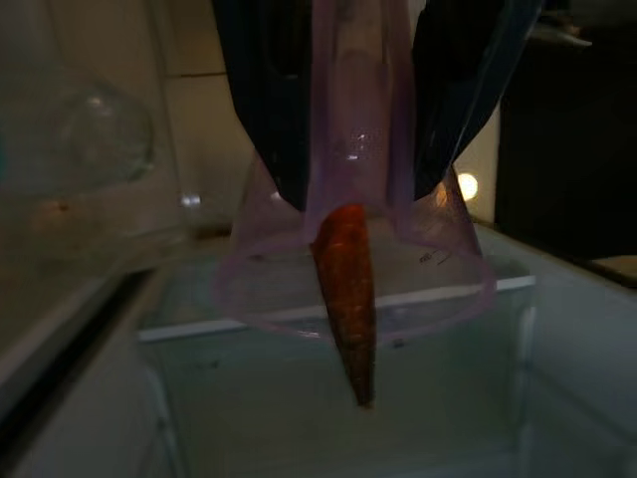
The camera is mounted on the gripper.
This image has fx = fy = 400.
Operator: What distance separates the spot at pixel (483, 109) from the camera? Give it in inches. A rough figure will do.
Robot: 3 in
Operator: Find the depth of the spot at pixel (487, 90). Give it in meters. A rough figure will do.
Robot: 0.07 m
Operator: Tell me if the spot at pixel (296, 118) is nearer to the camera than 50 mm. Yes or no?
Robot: No
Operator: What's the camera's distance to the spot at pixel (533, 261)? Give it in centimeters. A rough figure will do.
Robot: 47 cm
